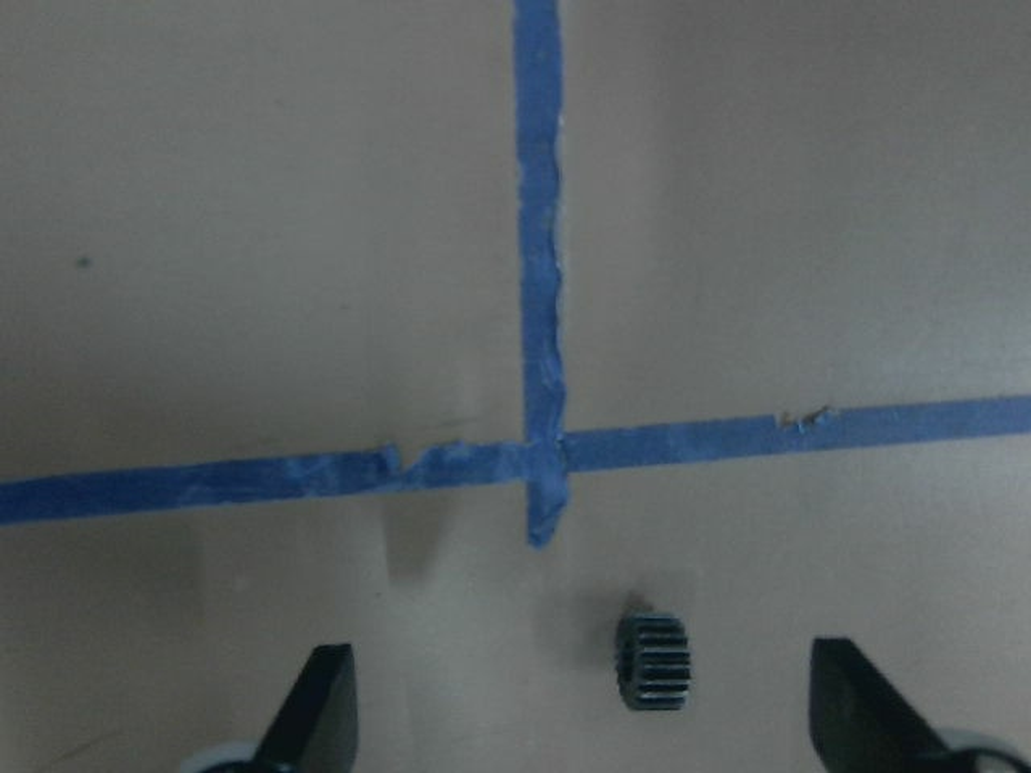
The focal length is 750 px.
<question>To pick up the small black ridged bearing gear, how wide is it across (cm)? Digits only.</question>
<answer>1.7</answer>
<question>Tell me how far into the scene the small black ridged bearing gear sits, measured from the camera. Answer in cm. Digits only.</question>
<answer>16.8</answer>
